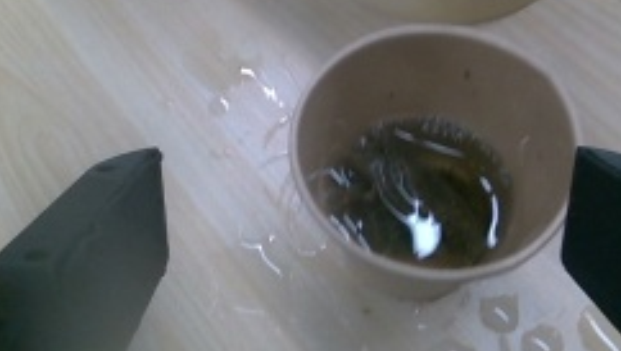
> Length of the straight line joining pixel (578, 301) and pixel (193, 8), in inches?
8.4in
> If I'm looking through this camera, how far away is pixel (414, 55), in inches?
6.4in
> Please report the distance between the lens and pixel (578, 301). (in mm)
203mm
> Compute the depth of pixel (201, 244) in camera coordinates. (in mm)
225mm
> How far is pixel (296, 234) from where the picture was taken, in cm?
22.3cm
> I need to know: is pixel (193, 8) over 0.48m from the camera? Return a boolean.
False
